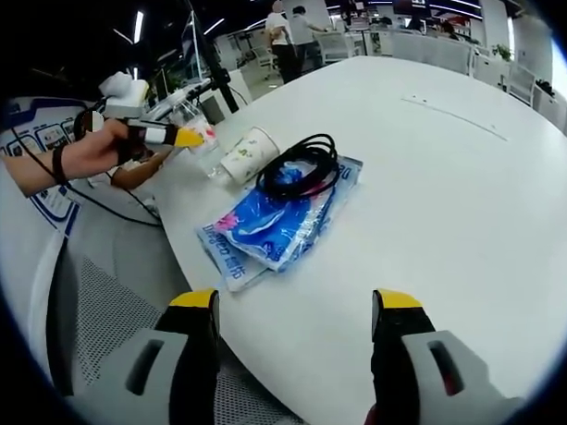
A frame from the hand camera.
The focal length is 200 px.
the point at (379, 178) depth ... 23 cm.
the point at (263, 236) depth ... 20 cm.
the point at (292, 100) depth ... 49 cm.
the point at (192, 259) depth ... 25 cm.
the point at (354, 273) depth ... 17 cm.
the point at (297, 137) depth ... 35 cm.
